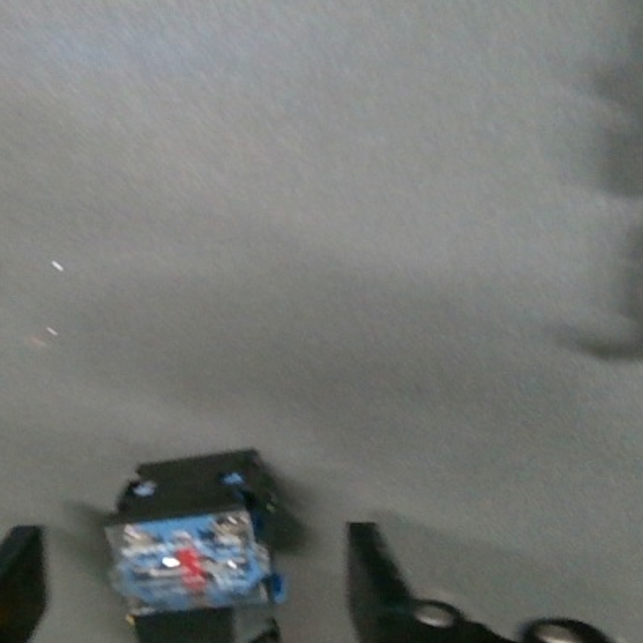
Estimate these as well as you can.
> Tell me the gap between the fingertips and the red button located at column 195, row 567. [inches]
1 inch
